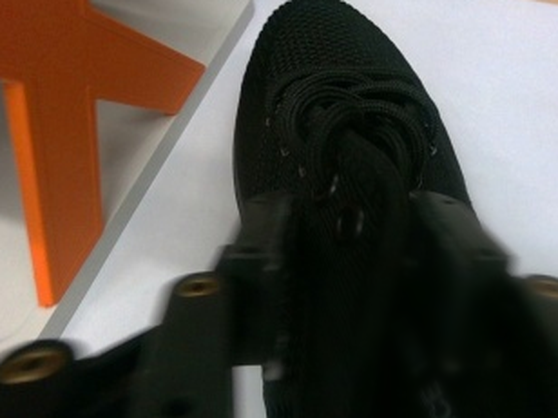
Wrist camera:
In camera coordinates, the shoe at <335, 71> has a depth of 0.129 meters.
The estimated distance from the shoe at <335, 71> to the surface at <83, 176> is 0.107 meters.
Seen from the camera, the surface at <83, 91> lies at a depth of 0.150 meters.
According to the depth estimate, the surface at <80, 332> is 0.178 meters from the camera.
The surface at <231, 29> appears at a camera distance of 0.248 meters.
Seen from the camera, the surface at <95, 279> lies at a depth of 0.188 meters.
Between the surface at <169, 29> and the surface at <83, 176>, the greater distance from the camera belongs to the surface at <169, 29>.
